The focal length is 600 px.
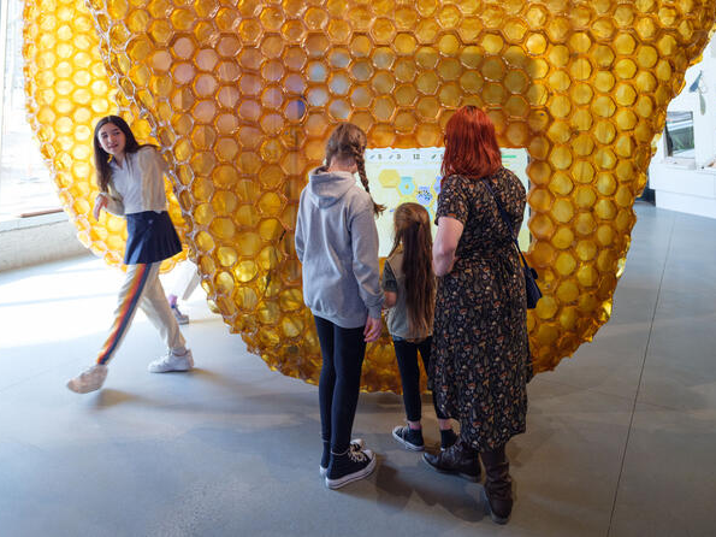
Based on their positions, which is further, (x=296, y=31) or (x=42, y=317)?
(x=42, y=317)

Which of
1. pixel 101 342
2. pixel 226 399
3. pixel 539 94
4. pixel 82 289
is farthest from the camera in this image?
pixel 82 289

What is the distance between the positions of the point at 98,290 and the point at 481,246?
406cm

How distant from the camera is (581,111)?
2499 mm

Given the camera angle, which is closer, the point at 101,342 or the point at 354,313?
the point at 354,313

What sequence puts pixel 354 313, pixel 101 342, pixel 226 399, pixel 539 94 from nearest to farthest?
pixel 354 313 < pixel 539 94 < pixel 226 399 < pixel 101 342

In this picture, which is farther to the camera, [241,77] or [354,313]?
[241,77]

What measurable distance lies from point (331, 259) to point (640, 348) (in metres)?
2.41

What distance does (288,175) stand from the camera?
103 inches

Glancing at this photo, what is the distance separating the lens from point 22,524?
2.01 m

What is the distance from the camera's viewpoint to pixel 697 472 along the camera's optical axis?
226 centimetres

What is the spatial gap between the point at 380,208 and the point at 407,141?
55 cm

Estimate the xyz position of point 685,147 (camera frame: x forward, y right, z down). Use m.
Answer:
(9.83, 5.36, -1.98)

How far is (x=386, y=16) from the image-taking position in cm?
250

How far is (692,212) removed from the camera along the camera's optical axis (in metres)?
9.17

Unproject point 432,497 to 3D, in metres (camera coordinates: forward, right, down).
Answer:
(2.15, 0.27, 0.82)

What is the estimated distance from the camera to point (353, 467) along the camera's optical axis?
2250 millimetres

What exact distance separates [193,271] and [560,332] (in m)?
2.45

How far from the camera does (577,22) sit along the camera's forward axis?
246 centimetres

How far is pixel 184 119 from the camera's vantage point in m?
2.56

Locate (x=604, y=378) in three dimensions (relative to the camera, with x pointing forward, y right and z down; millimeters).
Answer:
(3151, 1294, 578)

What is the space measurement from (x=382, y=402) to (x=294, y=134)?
52.8 inches

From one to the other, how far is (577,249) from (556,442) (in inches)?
32.3
